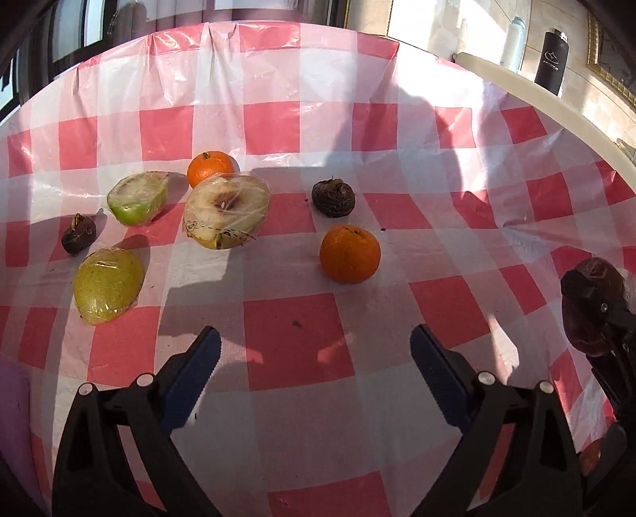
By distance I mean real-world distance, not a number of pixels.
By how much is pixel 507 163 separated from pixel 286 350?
0.320m

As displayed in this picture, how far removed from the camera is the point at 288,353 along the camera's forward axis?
0.127 m

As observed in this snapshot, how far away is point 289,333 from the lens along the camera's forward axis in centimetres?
13.5

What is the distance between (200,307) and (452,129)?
321 millimetres

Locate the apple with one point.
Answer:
[579, 330]

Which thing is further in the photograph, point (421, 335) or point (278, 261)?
point (278, 261)

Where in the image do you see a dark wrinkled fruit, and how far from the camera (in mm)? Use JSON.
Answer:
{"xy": [333, 198], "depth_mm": 194}

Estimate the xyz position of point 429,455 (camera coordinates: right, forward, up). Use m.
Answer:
(0.061, 0.091, -0.105)

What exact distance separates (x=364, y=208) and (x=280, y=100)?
0.437ft

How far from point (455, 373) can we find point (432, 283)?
114mm

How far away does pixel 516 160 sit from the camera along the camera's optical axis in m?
0.209

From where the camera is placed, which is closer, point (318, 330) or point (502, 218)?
point (318, 330)

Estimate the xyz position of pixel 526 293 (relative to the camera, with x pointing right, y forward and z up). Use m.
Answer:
(0.206, 0.174, -0.032)

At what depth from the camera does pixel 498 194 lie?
23.3 cm

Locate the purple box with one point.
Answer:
[12, 398]

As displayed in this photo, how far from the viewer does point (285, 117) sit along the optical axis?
20.8 centimetres

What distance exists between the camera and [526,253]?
21.1 cm

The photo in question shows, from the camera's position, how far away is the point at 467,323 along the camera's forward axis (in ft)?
0.489

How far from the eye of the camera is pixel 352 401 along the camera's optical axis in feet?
0.369

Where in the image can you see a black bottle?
(551,68)

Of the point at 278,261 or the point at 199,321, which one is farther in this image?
the point at 278,261

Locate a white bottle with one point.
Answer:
[513, 42]

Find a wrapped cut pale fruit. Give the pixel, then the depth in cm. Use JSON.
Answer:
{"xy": [227, 213], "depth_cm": 15.1}
